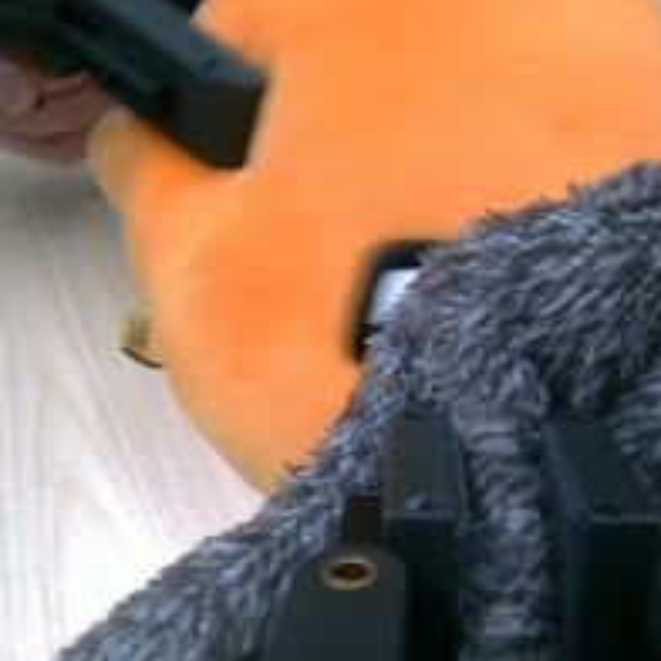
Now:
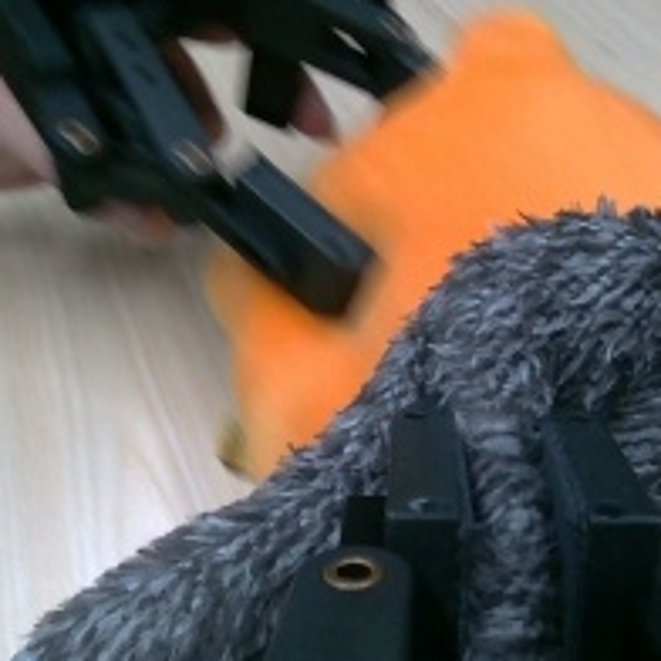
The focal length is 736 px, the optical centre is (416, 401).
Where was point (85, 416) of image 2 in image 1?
[9, 358]
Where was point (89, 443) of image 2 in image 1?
[11, 383]
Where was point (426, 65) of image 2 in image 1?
out of view
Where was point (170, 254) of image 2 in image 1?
[98, 196]
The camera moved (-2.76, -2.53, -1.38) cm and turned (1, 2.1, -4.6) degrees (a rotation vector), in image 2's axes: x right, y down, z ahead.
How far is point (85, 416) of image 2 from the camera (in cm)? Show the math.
In image 1: (9, 358)
Lens distortion: small
Corrected for the turn = (9, 358) rotated by (-1, -2.1, 4.6) degrees = (-22, 336)
Shift in x = -22 - 85 = -107 px
Pixels from centre = -22 - 416 = -438 px
Depth = (focal length × move right - pixels from centre × move ahead) / shift = (736 × (-2.76) - (-438) × (-1.38)) / (-107) = (-2031.36 - 604.44) / (-107) = -2635.8 / (-107) = 24.6 cm
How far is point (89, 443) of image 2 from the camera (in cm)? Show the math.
In image 1: (11, 383)
Lens distortion: small
Corrected for the turn = (11, 383) rotated by (-1, -2.1, 4.6) degrees = (-22, 361)
Shift in x = -22 - 89 = -111 px
Pixels from centre = -22 - 416 = -438 px
Depth = (focal length × move right - pixels from centre × move ahead) / shift = (736 × (-2.76) - (-438) × (-1.38)) / (-111) = (-2031.36 - 604.44) / (-111) = -2635.8 / (-111) = 23.7 cm
